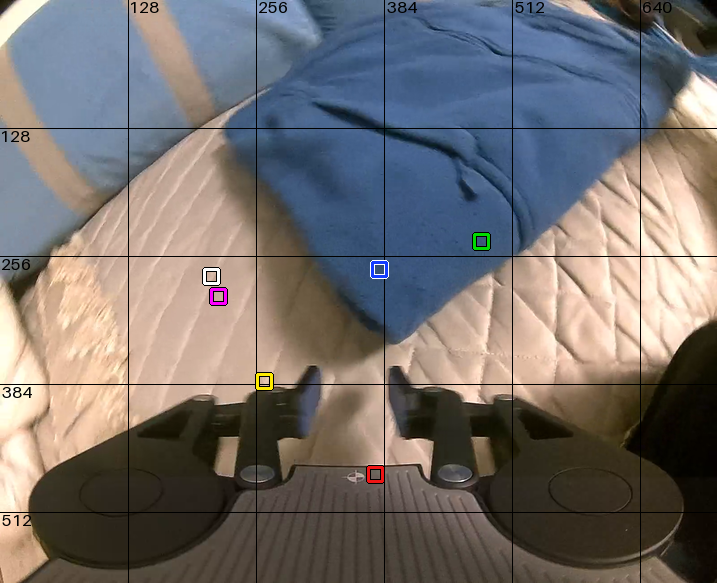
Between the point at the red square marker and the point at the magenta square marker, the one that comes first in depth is the point at the red square marker.
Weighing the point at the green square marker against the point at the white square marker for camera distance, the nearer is the point at the green square marker.
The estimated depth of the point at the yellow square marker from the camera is 18.4 cm.
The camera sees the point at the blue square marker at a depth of 15.4 cm.
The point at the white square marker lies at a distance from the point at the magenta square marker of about 2.2 cm.
